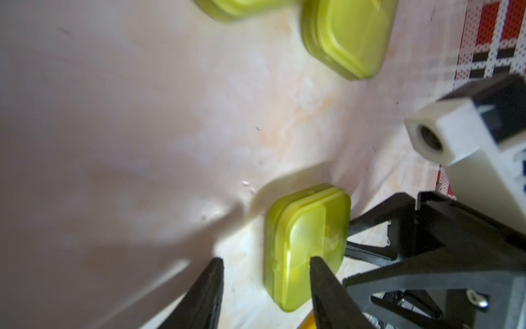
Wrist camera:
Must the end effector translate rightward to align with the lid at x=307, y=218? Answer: Yes
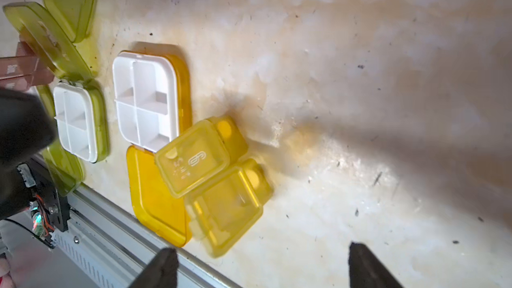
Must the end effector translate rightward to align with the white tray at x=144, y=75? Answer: No
